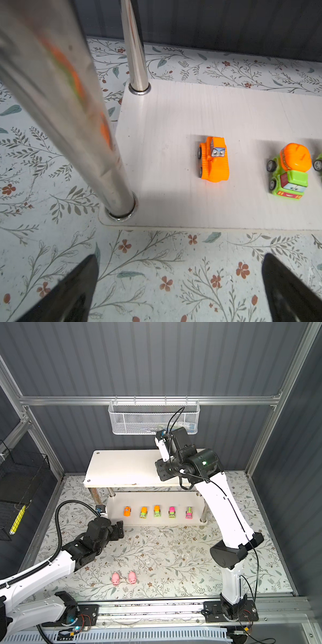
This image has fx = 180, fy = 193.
In the left-right direction, how far is the vehicles @ (290, 169) from the fingers? [centimetres] No need to be exact.
11 to the right
I need the approach-axis distance from the fingertips to the vehicles @ (290, 169). [centimetres] No need to be exact. Just the number.
10
